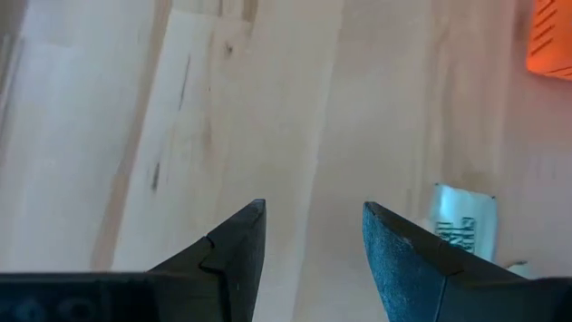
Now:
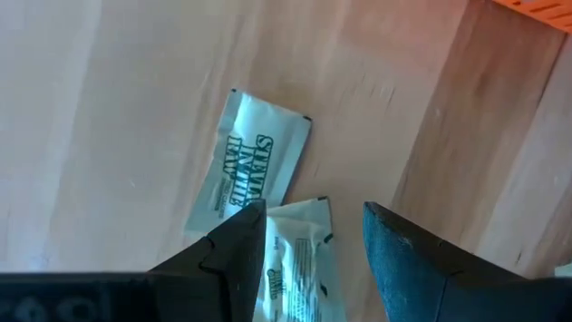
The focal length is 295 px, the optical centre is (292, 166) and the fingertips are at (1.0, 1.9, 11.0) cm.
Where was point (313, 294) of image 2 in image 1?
out of view
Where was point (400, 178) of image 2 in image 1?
out of view
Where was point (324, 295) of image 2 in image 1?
out of view
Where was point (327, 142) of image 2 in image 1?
[514, 215]
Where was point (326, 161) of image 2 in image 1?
[517, 231]
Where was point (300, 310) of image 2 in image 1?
out of view
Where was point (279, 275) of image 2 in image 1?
out of view
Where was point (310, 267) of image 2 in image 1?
out of view
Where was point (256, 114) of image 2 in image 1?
[458, 201]
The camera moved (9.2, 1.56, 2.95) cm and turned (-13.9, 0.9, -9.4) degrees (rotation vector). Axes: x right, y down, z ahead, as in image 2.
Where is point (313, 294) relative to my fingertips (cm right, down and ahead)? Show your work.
In image 1: out of view, so can't triangulate
Depth ≈ 12.1 cm
Right of the camera = (x - centre x) · depth / focal length = (313 - 292) · 12.1 / 295 = 0.9 cm
Down from the camera = (y - centre y) · depth / focal length = (294 - 166) · 12.1 / 295 = 5.3 cm
Offset = (right, down, depth) - fingertips = (0.9, 5.3, 12.1) - (1.0, 1.9, 11.0) = (-0.1, 3.4, 1.1) cm
If I closed now, would that point be between the fingertips? no
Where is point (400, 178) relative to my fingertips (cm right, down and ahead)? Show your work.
In image 1: out of view, so can't triangulate
Depth ≈ 12.4 cm
Right of the camera = (x - centre x) · depth / focal length = (400 - 292) · 12.4 / 295 = 4.5 cm
Down from the camera = (y - centre y) · depth / focal length = (178 - 166) · 12.4 / 295 = 0.5 cm
Offset = (right, down, depth) - fingertips = (4.5, 0.5, 12.4) - (1.0, 1.9, 11.0) = (3.5, -1.4, 1.4) cm
If I closed now, would that point be between the fingertips? no
